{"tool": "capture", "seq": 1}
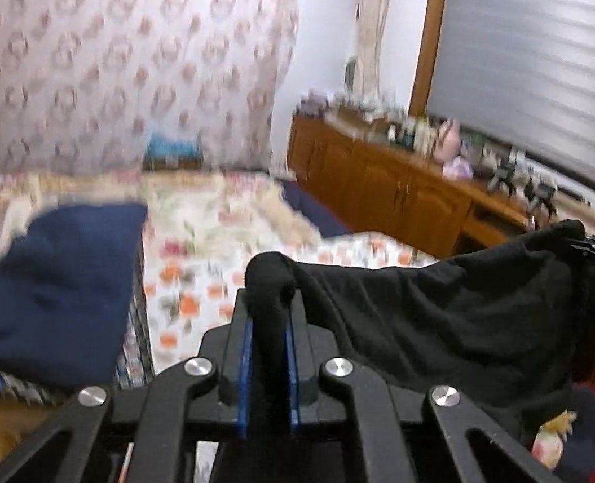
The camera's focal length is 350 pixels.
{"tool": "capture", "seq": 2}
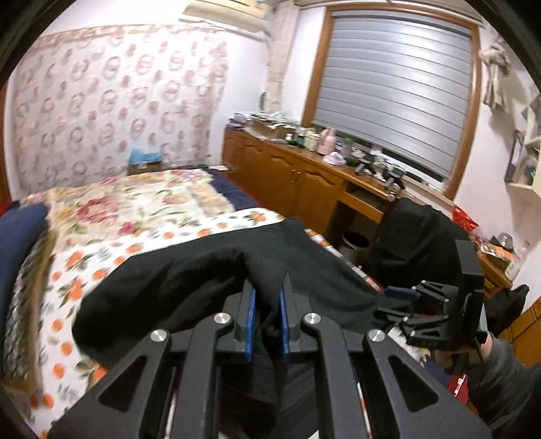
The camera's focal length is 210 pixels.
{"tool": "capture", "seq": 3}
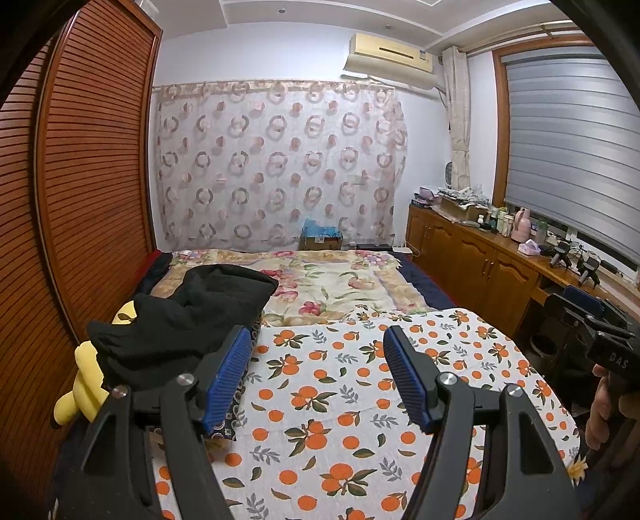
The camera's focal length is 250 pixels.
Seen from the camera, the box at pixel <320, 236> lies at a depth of 2.1 m.
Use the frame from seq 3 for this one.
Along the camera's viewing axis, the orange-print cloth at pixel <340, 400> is 0.3 m out.
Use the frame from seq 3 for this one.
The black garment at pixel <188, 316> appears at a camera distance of 0.3 m.
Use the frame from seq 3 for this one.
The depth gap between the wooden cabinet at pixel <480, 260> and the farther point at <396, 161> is 0.7 m.
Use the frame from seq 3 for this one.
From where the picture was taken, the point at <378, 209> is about 2.2 m away.
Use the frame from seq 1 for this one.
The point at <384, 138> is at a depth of 2.0 m.
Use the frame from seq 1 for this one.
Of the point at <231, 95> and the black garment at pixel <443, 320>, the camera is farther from the point at <231, 95>.
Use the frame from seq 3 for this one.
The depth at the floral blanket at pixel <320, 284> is 1.2 m.
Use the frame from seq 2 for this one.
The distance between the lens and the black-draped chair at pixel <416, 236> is 0.6 m.
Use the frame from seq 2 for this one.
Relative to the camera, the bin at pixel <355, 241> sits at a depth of 1.6 m.
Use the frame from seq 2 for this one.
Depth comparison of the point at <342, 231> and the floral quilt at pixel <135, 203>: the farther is the point at <342, 231>.
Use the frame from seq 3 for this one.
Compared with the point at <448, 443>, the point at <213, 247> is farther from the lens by 2.0 m.
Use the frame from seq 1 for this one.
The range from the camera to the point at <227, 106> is 2.1 m.
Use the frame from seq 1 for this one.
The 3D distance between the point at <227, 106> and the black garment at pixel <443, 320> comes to 2.2 m.
